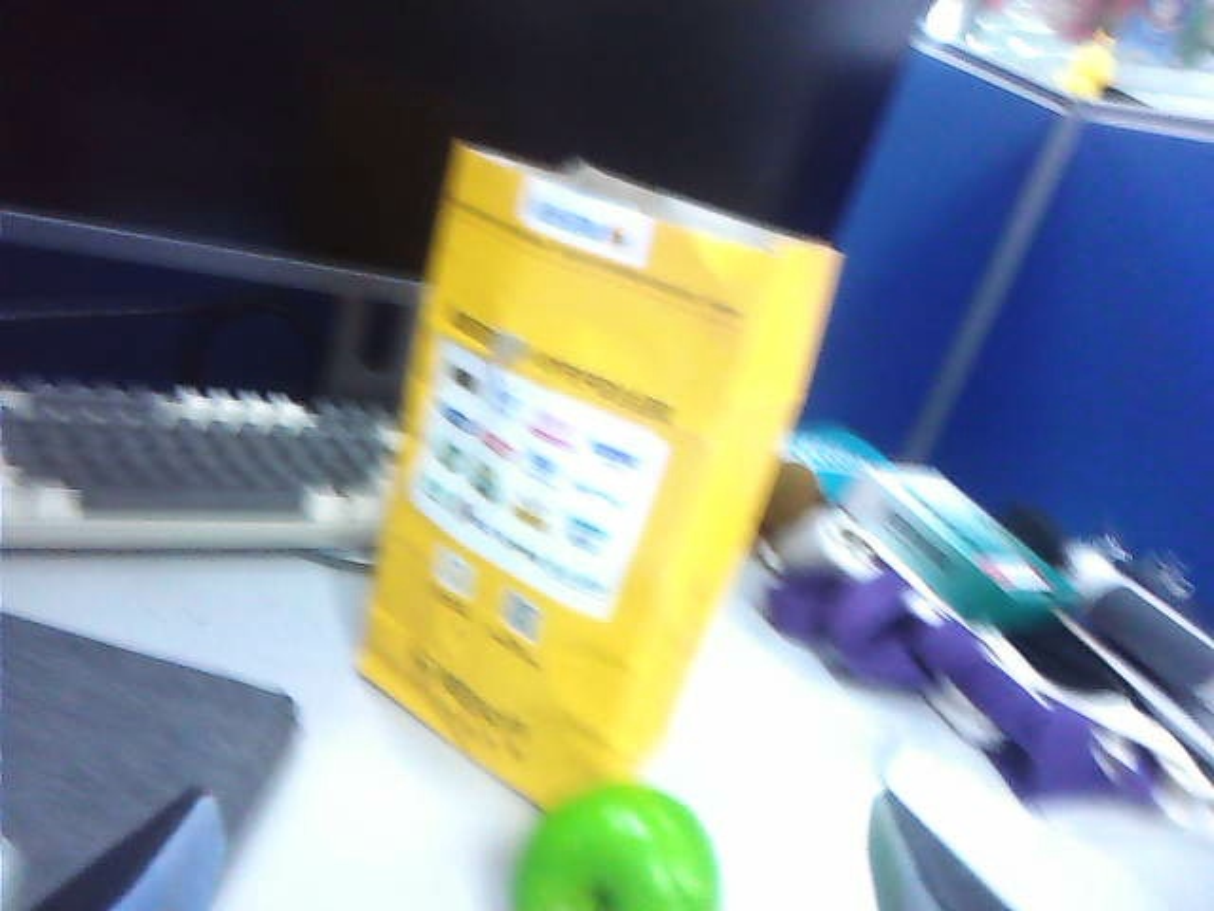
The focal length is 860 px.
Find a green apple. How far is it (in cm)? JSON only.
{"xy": [617, 849], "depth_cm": 31.1}
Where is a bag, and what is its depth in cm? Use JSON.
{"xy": [617, 336], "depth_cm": 33.1}
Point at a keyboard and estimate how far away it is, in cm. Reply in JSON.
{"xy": [107, 465], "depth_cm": 50.5}
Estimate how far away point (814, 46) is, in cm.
58.4
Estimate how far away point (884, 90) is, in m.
0.627
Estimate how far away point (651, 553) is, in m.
0.351
